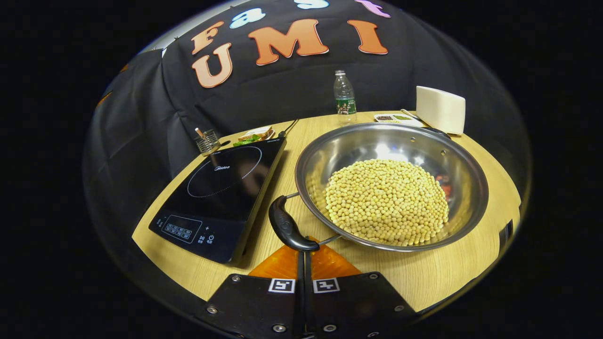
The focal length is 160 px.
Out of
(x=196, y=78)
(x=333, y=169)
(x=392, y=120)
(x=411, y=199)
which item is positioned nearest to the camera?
(x=411, y=199)

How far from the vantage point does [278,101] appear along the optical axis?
679mm

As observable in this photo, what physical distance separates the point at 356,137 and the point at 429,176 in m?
0.166

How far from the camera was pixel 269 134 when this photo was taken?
0.515 m

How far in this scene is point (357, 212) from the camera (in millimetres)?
185

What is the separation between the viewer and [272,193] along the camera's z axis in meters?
0.277

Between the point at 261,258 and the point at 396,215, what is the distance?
0.190 m

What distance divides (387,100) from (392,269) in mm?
801

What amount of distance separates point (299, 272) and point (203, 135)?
2.027ft

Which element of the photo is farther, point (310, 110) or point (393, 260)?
point (310, 110)

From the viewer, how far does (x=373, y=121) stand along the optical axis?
1.617 ft

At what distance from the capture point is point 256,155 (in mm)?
322

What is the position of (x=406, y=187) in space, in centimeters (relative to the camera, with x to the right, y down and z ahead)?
(16.4, 2.5, 19.5)

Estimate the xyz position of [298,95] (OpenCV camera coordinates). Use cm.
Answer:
(-1.9, -43.3, 65.0)

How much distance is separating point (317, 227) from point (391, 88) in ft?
2.623

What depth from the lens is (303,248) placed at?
10.6 centimetres

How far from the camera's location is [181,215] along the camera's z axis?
0.626 feet

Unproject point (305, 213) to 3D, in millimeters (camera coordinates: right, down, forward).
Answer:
(5, 71, 221)

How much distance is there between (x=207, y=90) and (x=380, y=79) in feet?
3.067

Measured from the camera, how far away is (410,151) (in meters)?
0.241

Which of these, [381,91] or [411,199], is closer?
[411,199]

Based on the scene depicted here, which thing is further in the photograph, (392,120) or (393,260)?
(392,120)

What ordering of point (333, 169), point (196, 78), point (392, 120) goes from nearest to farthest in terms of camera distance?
point (333, 169), point (392, 120), point (196, 78)
